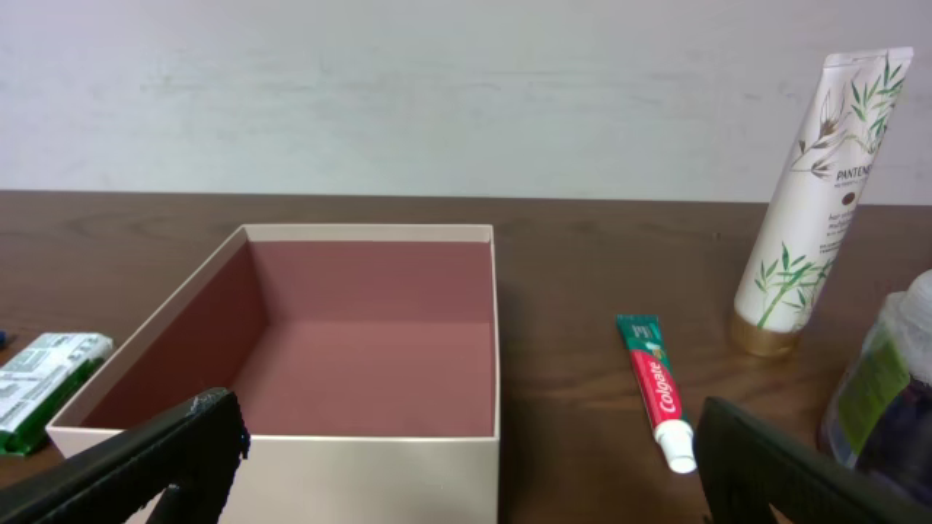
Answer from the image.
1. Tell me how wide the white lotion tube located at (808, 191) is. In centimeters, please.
Roughly 5.1cm.
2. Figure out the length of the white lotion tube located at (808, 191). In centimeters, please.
21.0cm.
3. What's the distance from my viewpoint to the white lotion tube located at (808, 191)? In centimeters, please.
It's about 28.9cm away.
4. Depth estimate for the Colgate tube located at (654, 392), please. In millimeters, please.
Maybe 302mm.
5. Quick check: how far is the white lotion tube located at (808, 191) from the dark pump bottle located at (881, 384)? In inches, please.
Looks like 4.7in.
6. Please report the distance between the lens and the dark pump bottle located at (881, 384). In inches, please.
I'd say 9.1in.
